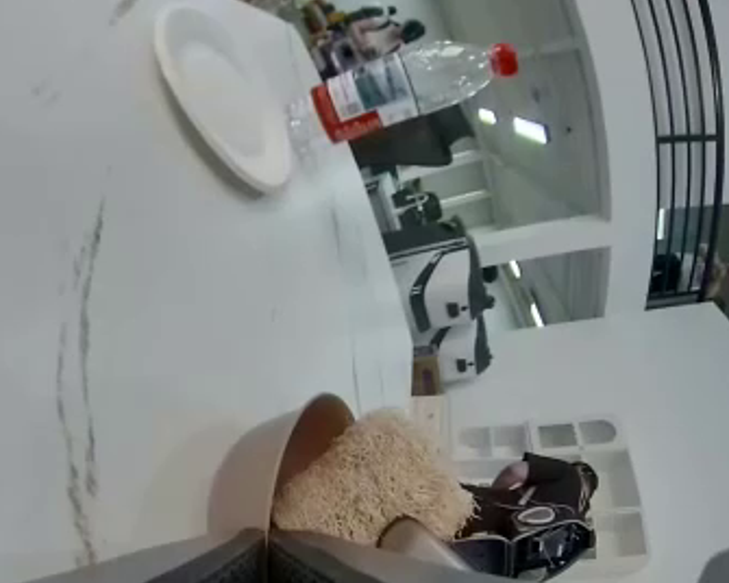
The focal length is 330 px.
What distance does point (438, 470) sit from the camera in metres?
0.138

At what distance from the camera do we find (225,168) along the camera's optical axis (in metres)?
0.197

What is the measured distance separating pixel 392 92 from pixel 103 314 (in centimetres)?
30.5

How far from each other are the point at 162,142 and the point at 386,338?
17.58 inches

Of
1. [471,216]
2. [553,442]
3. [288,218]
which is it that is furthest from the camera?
[471,216]

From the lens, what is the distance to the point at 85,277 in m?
0.088

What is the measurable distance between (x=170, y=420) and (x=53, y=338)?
5.7cm

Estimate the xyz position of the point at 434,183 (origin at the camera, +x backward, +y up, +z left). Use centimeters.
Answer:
(-558.7, 174.0, -114.9)

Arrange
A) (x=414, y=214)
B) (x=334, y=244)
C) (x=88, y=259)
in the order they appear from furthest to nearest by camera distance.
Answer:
(x=414, y=214)
(x=334, y=244)
(x=88, y=259)

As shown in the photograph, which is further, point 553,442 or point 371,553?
point 553,442

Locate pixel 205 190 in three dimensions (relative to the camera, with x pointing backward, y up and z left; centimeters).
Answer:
(-17.1, 6.1, 8.5)

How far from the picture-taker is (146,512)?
0.268 ft

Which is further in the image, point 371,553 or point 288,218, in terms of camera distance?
point 288,218

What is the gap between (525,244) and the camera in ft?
9.964

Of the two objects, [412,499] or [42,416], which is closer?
[42,416]

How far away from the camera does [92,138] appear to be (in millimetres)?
104

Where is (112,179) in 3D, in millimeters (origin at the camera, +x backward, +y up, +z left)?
(-110, 52, 98)

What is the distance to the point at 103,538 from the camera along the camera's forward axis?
0.203ft

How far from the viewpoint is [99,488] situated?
0.223ft

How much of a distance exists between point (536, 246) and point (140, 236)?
11.028 feet

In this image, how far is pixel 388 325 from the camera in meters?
0.578

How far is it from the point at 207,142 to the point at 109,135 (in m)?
0.064

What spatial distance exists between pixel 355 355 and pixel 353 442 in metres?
0.230
